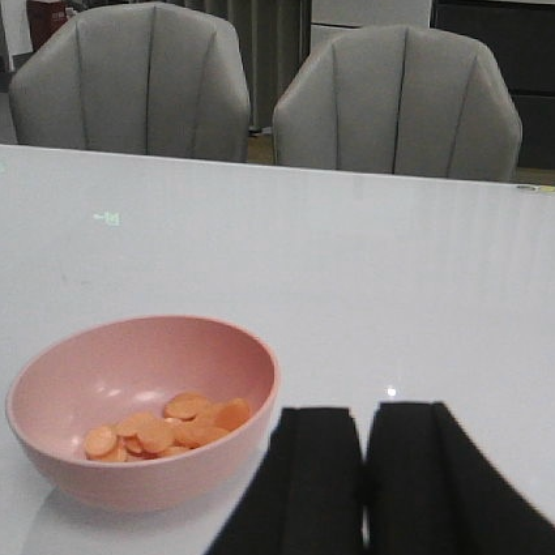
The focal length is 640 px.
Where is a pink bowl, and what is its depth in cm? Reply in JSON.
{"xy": [110, 371], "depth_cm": 37.6}
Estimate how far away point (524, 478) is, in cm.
37.0
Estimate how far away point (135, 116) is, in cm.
139.2
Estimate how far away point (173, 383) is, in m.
0.392
